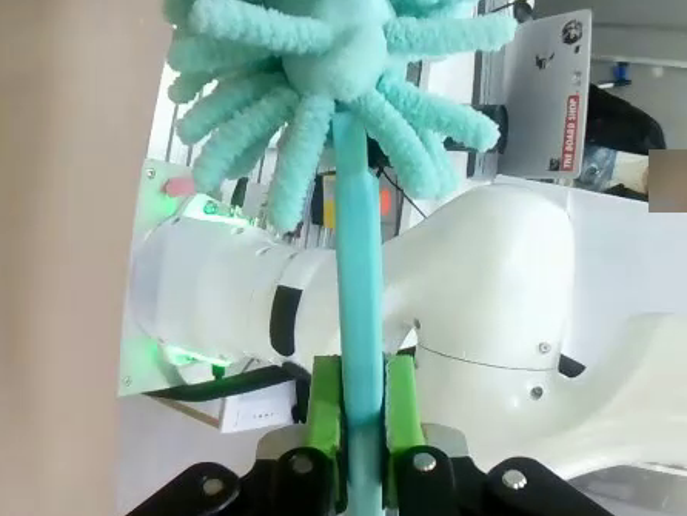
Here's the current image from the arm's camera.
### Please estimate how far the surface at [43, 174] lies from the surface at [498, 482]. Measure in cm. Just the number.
30.2

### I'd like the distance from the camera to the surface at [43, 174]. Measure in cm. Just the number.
29.7

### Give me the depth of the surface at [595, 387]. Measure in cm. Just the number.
35.4

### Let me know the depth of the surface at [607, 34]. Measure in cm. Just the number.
225.8

